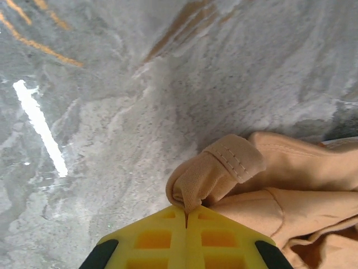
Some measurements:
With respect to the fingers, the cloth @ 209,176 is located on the right.
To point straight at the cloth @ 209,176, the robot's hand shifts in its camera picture up.
